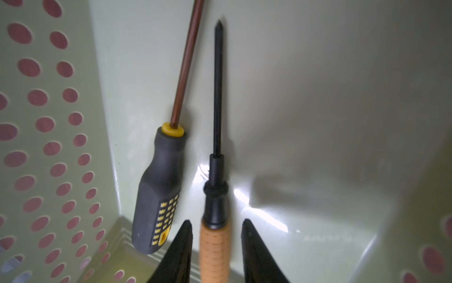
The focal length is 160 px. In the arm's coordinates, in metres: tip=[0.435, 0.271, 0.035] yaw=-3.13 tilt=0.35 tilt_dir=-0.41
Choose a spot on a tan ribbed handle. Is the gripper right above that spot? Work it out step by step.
Tan ribbed handle: pixel (215, 245)
Going straight down, the gripper lands at: (224, 221)
Error right in the picture: about -0.004 m
Error up in the picture: about -0.016 m
Picture right, in the arm's axes = (cos(yaw), sin(yaw)) = (cos(-3.13), sin(-3.13)) = (-1.000, -0.012)
Picture up, in the arm's axes = (-sin(yaw), cos(yaw)) = (0.012, -1.000)
Move = error right * picture right + error up * picture up = -0.004 * (-1.000, -0.012) + (-0.016) * (0.012, -1.000) = (0.004, 0.016) m
Goal = tip + move = (0.435, 0.271) + (0.004, 0.016) = (0.439, 0.287) m
Length of the move = sqrt(0.004^2 + 0.016^2) = 0.016 m
Lined up (within 0.02 m)? 0.016 < 0.02, so yes
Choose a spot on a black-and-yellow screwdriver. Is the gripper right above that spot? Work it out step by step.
Black-and-yellow screwdriver: pixel (159, 196)
Going straight down, the gripper lands at: (224, 221)
Error right in the picture: about -0.043 m
Error up in the picture: about 0.012 m
Picture right, in the arm's axes = (cos(yaw), sin(yaw)) = (cos(-3.13), sin(-3.13)) = (-1.000, -0.012)
Picture up, in the arm's axes = (-sin(yaw), cos(yaw)) = (0.012, -1.000)
Move = error right * picture right + error up * picture up = -0.043 * (-1.000, -0.012) + 0.012 * (0.012, -1.000) = (0.043, -0.011) m
Goal = tip + move = (0.435, 0.271) + (0.043, -0.011) = (0.478, 0.260) m
Length of the move = sqrt(0.043^2 + (-0.011)^2) = 0.044 m
Lined up (within 0.02 m)? 0.044 >= 0.02, so no
